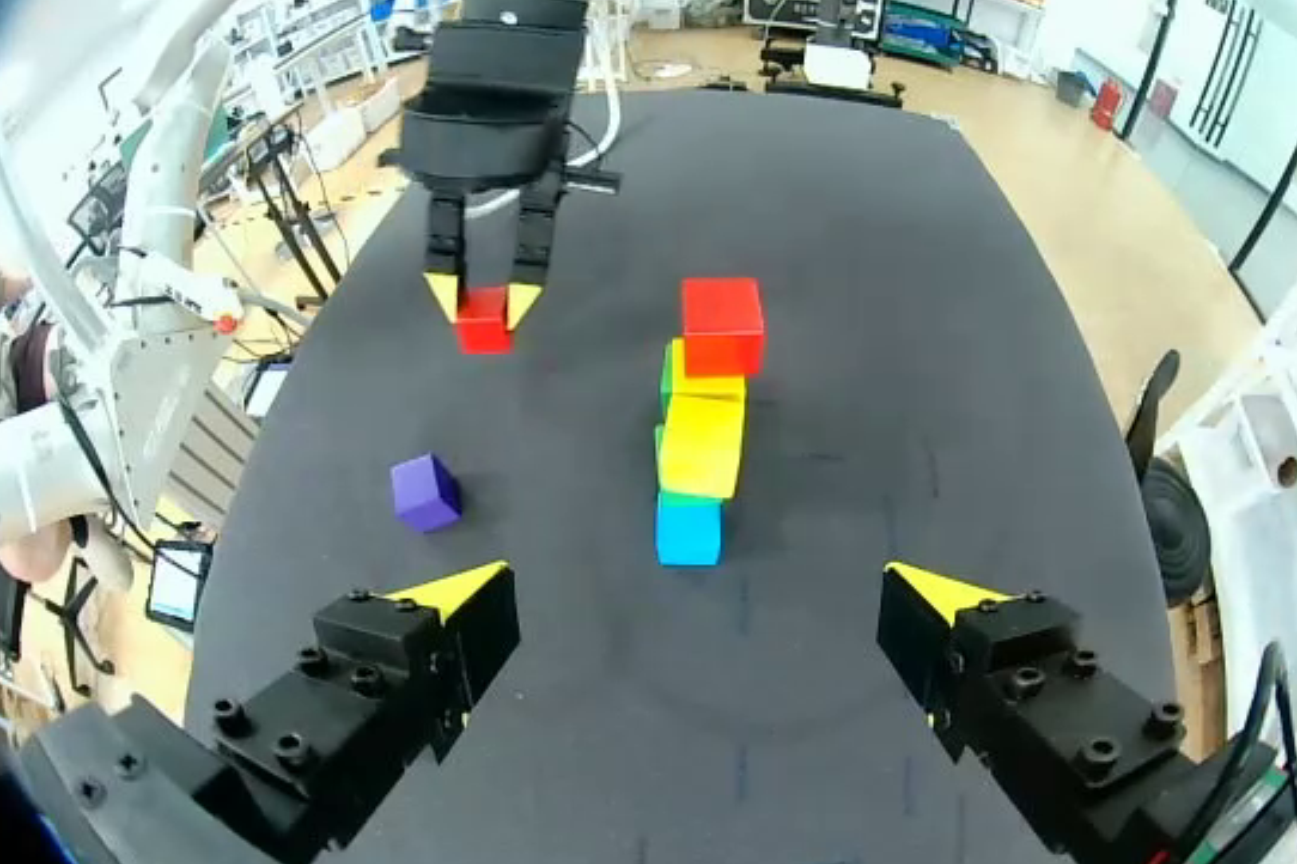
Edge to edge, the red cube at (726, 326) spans 3 centimetres.
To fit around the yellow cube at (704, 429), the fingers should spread 3 centimetres.
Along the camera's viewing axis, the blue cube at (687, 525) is 23 centimetres out.
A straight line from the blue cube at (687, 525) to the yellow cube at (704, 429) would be 6 centimetres long.
